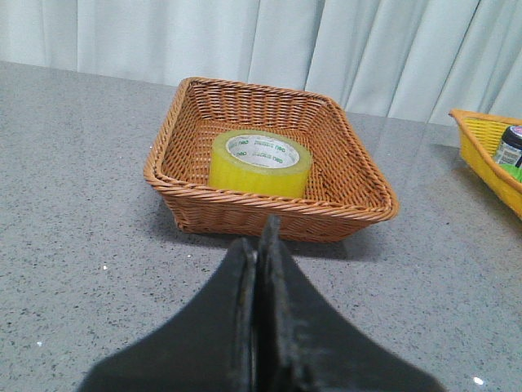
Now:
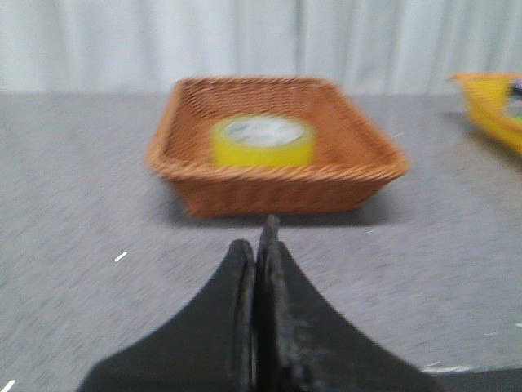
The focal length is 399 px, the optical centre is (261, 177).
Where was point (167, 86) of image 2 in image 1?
[172, 79]
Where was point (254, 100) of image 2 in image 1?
[255, 108]
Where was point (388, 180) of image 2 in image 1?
[376, 221]
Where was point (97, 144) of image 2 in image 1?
[94, 136]
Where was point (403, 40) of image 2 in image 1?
[409, 65]
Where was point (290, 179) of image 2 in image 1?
[284, 209]
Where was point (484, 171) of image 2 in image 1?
[467, 214]
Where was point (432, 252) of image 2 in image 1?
[406, 297]
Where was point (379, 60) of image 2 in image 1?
[383, 81]
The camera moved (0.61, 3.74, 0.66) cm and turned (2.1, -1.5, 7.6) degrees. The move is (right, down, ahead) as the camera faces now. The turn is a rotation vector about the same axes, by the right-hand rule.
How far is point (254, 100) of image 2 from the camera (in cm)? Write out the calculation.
Match in image 1: (255, 108)
Lens distortion: small
With the camera's turn undone = (255, 108) rotated by (-2.1, 1.5, -7.6) degrees = (257, 124)
Parallax in y = 124 - 100 = 24 px
Pixels from centre = 124 - 177 = -53 px
Depth = (focal length * move down - pixels from centre * move ahead) / parallax = (399 * 3.74 - (-53) * 0.66) / 24 = (1492.26 - (-34.98)) / 24 = 1527.24 / 24 = 63.6 cm
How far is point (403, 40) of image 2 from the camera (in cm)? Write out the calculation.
Match in image 1: (409, 65)
Lens distortion: small
With the camera's turn undone = (409, 65) rotated by (-2.1, 1.5, -7.6) degrees = (404, 60)
Parallax in y = 60 - 40 = 20 px
Pixels from centre = 60 - 177 = -117 px
Depth = (focal length * move down - pixels from centre * move ahead) / parallax = (399 * 3.74 - (-117) * 0.66) / 20 = (1492.26 - (-77.22)) / 20 = 1569.48 / 20 = 78.5 cm
